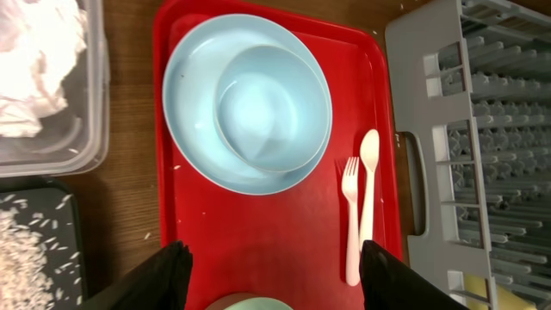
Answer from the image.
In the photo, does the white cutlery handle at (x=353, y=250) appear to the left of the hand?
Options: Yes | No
No
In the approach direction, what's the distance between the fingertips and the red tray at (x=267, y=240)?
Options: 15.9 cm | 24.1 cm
15.9 cm
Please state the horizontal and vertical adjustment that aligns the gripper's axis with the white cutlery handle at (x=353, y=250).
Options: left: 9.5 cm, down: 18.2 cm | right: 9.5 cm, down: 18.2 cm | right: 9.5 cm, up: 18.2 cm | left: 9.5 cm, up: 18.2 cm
right: 9.5 cm, down: 18.2 cm
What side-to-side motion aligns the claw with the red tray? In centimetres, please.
left: 0.9 cm
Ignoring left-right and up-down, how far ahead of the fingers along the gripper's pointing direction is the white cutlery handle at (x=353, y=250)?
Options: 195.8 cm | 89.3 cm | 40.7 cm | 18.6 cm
18.6 cm
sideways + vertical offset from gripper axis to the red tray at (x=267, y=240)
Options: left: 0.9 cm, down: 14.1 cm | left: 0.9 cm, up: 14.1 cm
left: 0.9 cm, down: 14.1 cm
